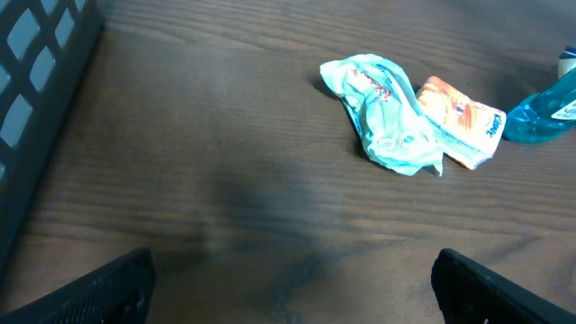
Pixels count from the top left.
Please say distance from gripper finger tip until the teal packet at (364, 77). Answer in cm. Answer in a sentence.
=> The teal packet at (364, 77) is located 17.5 cm from the end effector's fingertips.
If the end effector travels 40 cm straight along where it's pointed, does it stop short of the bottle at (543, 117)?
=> no
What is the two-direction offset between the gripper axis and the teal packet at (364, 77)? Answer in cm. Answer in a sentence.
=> To line the gripper up with the teal packet at (364, 77) in its own frame, it should move 5.9 cm to the right and 3.2 cm up.
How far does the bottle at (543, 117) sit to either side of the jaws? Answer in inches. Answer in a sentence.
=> The left/right gap between the gripper fingers and the bottle at (543, 117) measures 8.4 in to the right.
